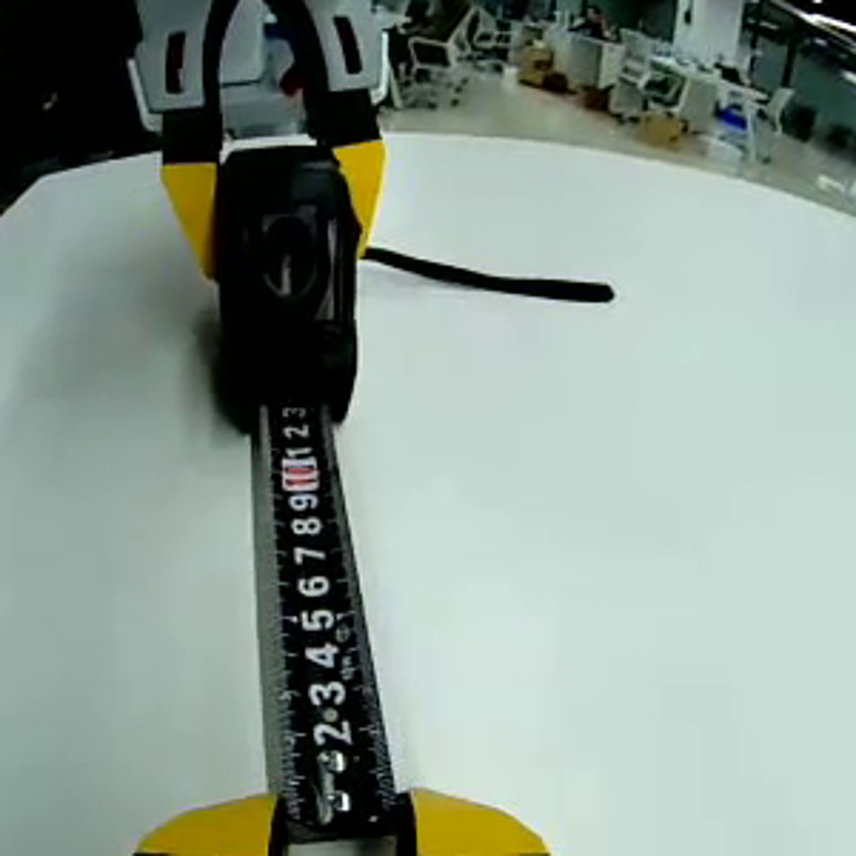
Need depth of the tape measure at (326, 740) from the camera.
Close to 12.6 centimeters.
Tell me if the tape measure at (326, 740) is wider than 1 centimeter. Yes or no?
Yes
